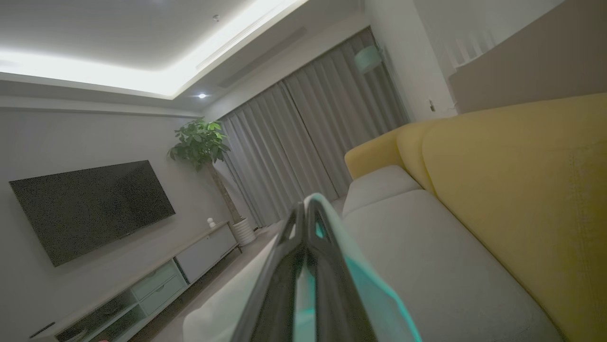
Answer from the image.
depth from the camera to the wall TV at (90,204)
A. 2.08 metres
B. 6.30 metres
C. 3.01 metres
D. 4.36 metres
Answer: A
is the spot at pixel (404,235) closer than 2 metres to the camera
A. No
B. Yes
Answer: B
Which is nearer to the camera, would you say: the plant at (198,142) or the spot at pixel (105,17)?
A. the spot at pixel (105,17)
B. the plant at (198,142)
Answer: A
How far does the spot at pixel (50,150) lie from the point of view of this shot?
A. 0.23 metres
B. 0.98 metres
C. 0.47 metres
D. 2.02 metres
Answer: D
